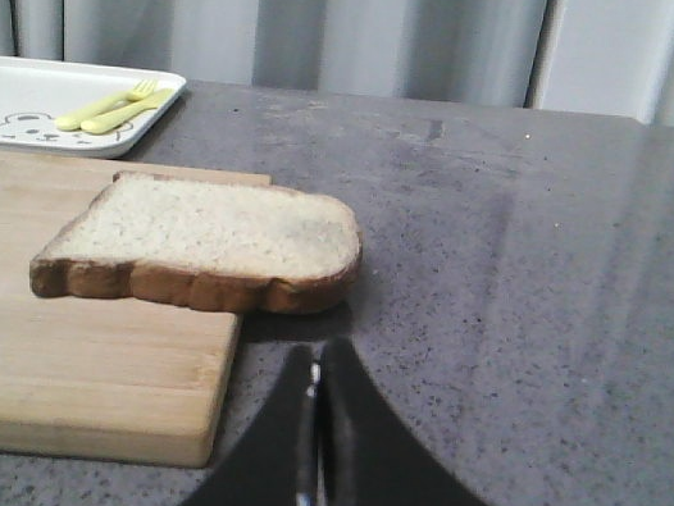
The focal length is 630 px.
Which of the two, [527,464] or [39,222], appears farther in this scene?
[39,222]

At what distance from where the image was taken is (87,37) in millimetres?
712

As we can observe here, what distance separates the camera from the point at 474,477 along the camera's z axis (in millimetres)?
225

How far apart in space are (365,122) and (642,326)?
0.36m

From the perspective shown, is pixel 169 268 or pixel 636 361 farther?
pixel 636 361

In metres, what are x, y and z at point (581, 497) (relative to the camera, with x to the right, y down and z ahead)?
(0.082, 0.082, 0.222)

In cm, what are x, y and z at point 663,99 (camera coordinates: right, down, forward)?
(36.6, -17.4, 72.2)

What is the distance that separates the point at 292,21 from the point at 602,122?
0.37 meters

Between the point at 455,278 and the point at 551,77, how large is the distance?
0.47 m

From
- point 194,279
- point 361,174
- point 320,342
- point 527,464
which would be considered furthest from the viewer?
point 361,174

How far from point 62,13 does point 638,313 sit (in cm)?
66.7

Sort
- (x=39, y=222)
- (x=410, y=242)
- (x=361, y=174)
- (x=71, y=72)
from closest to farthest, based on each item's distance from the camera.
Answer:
(x=39, y=222) < (x=410, y=242) < (x=361, y=174) < (x=71, y=72)

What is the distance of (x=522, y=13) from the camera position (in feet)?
2.38

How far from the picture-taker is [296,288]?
270mm

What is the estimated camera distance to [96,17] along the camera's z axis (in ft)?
2.30

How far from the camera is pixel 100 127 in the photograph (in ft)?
1.65

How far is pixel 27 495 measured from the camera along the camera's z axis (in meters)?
0.20

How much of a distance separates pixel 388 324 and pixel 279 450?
227 mm

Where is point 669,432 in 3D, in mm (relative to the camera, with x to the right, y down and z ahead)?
(129, 69, 257)

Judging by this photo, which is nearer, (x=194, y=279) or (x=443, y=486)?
(x=443, y=486)

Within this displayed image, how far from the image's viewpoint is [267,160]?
497mm

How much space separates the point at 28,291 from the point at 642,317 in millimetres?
296

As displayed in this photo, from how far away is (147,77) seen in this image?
0.67 meters
